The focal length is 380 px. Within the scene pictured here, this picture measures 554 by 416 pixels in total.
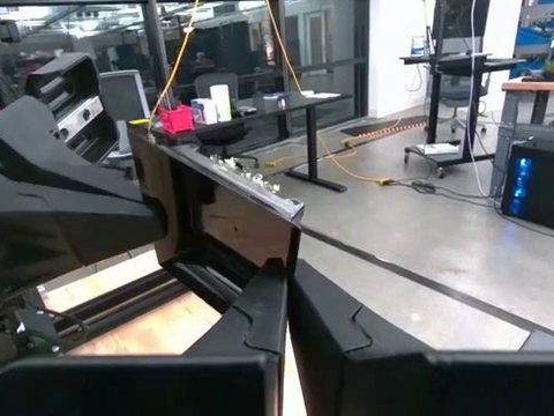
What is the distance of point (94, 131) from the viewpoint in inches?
7.94

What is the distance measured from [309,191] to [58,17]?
9.019 ft

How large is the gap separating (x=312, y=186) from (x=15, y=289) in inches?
129.62

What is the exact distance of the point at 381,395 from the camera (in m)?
0.046

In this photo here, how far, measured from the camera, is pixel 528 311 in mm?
1767

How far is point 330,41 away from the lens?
4589 mm

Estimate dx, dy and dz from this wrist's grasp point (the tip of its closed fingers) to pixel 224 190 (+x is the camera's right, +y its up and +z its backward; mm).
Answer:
(-20, 24, -2)

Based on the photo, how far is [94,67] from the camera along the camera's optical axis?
19.5 centimetres

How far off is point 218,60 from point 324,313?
162.20 inches

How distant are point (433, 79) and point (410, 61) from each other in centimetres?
28.4

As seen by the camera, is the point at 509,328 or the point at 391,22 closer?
the point at 509,328

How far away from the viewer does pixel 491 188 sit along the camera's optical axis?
9.497 ft

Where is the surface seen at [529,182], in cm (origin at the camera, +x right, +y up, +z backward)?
(160.0, 16.6, -246.5)

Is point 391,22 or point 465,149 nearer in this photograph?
point 465,149

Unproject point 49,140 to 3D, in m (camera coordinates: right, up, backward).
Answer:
(-0.092, 0.027, -0.144)

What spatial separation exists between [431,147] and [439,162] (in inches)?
10.74

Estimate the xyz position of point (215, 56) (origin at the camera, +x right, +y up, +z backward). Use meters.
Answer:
(-0.640, 1.563, -3.814)

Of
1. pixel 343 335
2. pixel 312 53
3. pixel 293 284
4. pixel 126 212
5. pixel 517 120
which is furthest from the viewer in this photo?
pixel 312 53

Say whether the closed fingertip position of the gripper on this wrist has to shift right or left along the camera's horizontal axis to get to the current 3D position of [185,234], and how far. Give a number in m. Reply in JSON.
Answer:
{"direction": "left", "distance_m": 0.037}

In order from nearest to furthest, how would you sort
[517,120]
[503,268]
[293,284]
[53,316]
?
[293,284], [53,316], [503,268], [517,120]

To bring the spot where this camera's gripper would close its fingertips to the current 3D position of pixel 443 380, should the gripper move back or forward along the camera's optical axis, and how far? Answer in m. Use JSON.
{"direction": "back", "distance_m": 0.073}

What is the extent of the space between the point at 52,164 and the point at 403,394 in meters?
0.143

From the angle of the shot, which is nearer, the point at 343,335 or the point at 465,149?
the point at 343,335

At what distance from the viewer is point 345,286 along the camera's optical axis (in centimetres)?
202.6

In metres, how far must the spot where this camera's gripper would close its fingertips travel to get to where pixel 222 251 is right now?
0.029

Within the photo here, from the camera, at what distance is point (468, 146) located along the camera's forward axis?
3.264m

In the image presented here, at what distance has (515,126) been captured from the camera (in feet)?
8.671
